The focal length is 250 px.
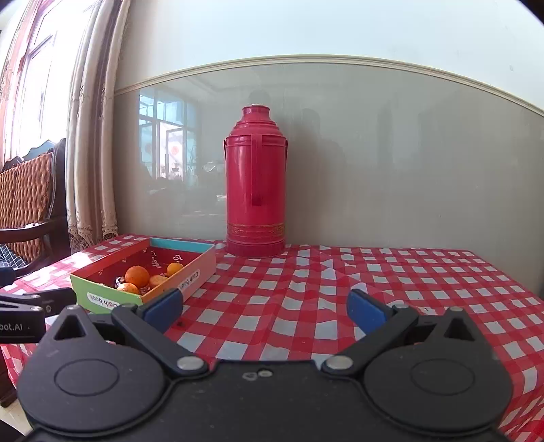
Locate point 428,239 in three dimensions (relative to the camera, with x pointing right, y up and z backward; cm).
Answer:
(48.4, -2.7, -64.5)

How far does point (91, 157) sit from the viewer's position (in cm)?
70.4

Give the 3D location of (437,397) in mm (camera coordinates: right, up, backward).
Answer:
(37, -36, -37)

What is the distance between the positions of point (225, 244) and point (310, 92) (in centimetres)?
48.9

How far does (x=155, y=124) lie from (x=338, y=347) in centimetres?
82.9

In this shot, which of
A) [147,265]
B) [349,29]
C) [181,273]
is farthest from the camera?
[349,29]

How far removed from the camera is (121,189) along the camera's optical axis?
2.705ft

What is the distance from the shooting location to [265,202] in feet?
1.893

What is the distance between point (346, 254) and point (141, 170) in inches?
27.97

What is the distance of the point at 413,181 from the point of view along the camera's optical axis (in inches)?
24.61

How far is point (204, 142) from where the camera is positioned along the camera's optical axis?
0.727m

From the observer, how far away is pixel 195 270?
1.358ft

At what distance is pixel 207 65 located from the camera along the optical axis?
668mm

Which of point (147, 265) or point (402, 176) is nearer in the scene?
point (147, 265)

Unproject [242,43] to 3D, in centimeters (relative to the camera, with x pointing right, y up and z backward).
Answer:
(-7.4, 59.5, -64.2)

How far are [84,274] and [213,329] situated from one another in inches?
9.49

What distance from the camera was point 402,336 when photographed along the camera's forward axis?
7.0 cm

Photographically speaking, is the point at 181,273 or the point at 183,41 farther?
the point at 183,41

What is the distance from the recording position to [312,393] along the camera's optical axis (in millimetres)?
46

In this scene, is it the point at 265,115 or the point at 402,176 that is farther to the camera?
the point at 402,176

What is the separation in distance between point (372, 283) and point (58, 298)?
47.4 cm

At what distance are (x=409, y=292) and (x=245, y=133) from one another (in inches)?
18.62

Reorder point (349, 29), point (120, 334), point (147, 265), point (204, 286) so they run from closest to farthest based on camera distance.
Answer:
point (120, 334) → point (204, 286) → point (147, 265) → point (349, 29)
